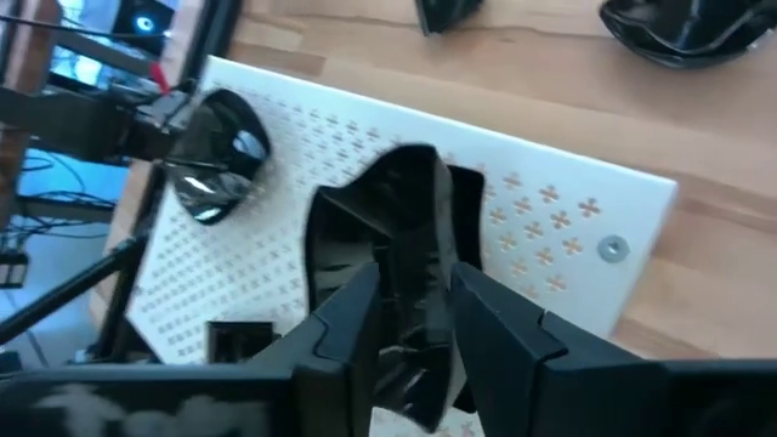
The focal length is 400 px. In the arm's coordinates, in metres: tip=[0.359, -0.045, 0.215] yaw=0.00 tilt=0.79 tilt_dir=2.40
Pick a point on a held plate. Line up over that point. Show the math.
Held plate: at (413, 243)
Where the gripper would land: (583, 276)
Gap right in the image ≈ -0.025 m
Gap up in the image ≈ 0.014 m
Image right, in the arm's axes = (cos(yaw), sin(yaw)) = (cos(0.00), sin(0.00)) = (1.000, 0.000)
Image up, in the arm's axes = (-sin(yaw), cos(yaw)) = (0.000, 1.000)
Move = gap right * image right + gap up * image up = -0.025 * (1.000, 0.000) + 0.014 * (0.000, 1.000) = (-0.025, 0.014) m
New position = tip + move = (0.359, -0.045) + (-0.025, 0.014) = (0.334, -0.031) m
Length of the move = sqrt((-0.025)^2 + 0.014^2) = 0.029 m
Lined up before the move (within 0.02 m)? 0.029 >= 0.02, so no
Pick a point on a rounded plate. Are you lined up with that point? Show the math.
Rounded plate: at (221, 158)
Where the gripper would land: (583, 276)
Gap right in the image ≈ -0.169 m
Gap up in the image ≈ 0.073 m
Image right, in the arm's axes = (cos(yaw), sin(yaw)) = (cos(0.00), sin(0.00)) = (1.000, 0.000)
Image up, in the arm's axes = (-sin(yaw), cos(yaw)) = (0.000, 1.000)
Move = gap right * image right + gap up * image up = -0.169 * (1.000, 0.000) + 0.073 * (0.000, 1.000) = (-0.169, 0.073) m
New position = tip + move = (0.359, -0.045) + (-0.169, 0.073) = (0.190, 0.028) m
Length of the move = sqrt((-0.169)^2 + 0.073^2) = 0.184 m
Lined up (within 0.02 m)? 0.184 >= 0.02, so no
